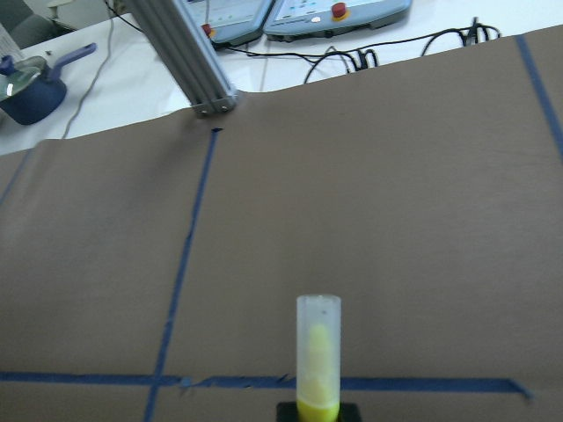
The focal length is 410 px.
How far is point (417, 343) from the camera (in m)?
0.332
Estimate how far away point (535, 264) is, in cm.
33.6
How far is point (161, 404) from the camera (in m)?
0.377
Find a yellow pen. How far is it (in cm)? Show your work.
Position in the image: (318, 309)
Endpoints: (296, 358), (339, 358)
Span in pixels = 339 - 296 = 43 px
Physical span ≈ 1.5 cm
Depth = focal length · physical span / span in pixels = 410 · 1.5 / 43 = 14.3 cm
